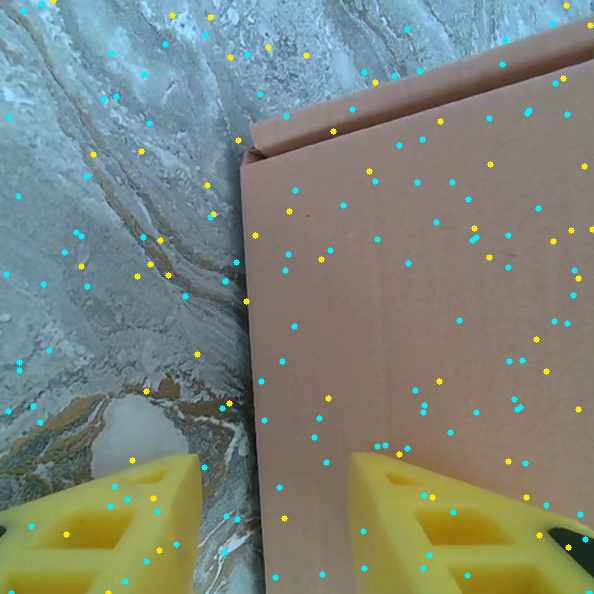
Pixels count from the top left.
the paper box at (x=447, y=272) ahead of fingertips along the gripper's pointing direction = 0.9 centimeters
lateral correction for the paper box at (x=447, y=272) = right
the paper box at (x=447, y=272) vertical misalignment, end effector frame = up by 4.0 centimeters
